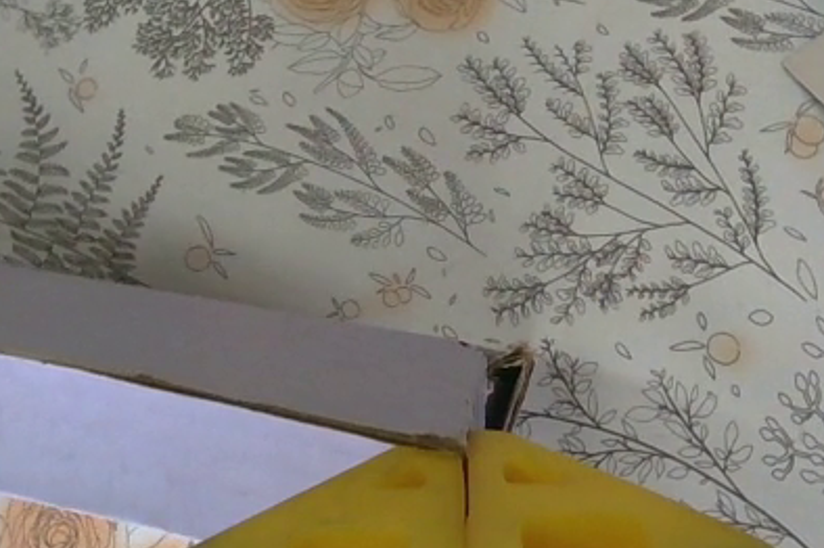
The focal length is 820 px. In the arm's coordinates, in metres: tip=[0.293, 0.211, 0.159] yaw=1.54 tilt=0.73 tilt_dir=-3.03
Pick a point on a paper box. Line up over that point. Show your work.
Paper box: pixel (126, 402)
Spot straight below the gripper: (530, 435)
Offset right in the picture ≈ -0.045 m
Offset up in the picture ≈ 0.010 m
Picture right, in the arm's axes = (cos(yaw), sin(yaw)) = (cos(1.54), sin(1.54)) = (0.031, 1.000)
Picture up, in the arm's axes = (-sin(yaw), cos(yaw)) = (-1.000, 0.031)
Move = offset right * picture right + offset up * picture up = -0.045 * (0.031, 1.000) + 0.010 * (-1.000, 0.031) = (-0.011, -0.045) m
New position = tip + move = (0.293, 0.211) + (-0.011, -0.045) = (0.282, 0.166) m
Distance to move = sqrt((-0.011)^2 + (-0.045)^2) = 0.046 m
Lined up before moving (within 0.02 m)? 0.046 >= 0.02, so no
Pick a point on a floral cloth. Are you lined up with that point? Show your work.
Floral cloth: pixel (381, 1)
Spot straight below the gripper: (530, 435)
Offset right in the picture ≈ -0.042 m
Offset up in the picture ≈ 0.138 m
Picture right, in the arm's axes = (cos(yaw), sin(yaw)) = (cos(1.54), sin(1.54)) = (0.031, 1.000)
Picture up, in the arm's axes = (-sin(yaw), cos(yaw)) = (-1.000, 0.031)
Move = offset right * picture right + offset up * picture up = -0.042 * (0.031, 1.000) + 0.138 * (-1.000, 0.031) = (-0.139, -0.038) m
New position = tip + move = (0.293, 0.211) + (-0.139, -0.038) = (0.154, 0.173) m
Distance to move = sqrt((-0.139)^2 + (-0.038)^2) = 0.144 m
Lined up (within 0.02 m)? 0.144 >= 0.02, so no
